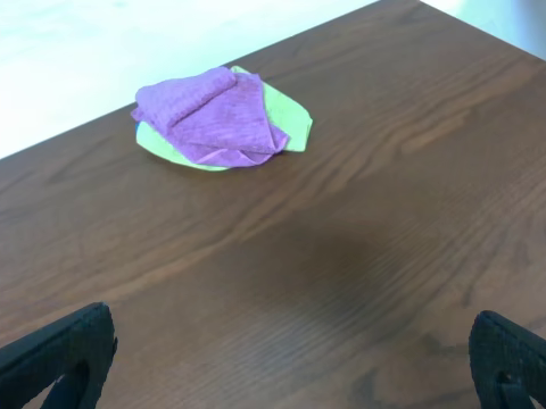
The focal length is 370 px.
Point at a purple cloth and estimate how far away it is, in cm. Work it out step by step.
Position in the image: (203, 109)
Edge pixels: (197, 76), (220, 165)
Apparent size = √((220 - 197)² + (165 - 76)²) = 92 px
Physical size ≈ 12.1 cm
Distance = focal length × physical size / apparent size = 370 × 12.1 / 92 = 48.7 cm
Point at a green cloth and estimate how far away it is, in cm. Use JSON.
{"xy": [288, 115], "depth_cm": 48.5}
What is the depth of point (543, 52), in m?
1.158
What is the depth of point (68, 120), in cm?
59.2
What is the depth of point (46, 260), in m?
0.431
